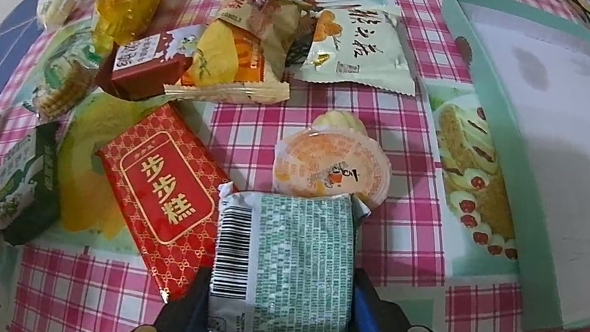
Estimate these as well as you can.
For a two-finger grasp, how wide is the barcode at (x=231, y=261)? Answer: Looks like 1.1 cm.
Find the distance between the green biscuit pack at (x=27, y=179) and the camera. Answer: Roughly 13.8 cm.
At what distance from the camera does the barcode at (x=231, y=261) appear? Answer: The barcode at (x=231, y=261) sits about 9.9 cm away.
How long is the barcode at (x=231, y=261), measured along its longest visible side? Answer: 3.1 cm.
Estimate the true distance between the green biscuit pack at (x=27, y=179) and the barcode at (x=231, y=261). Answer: ~14.1 cm
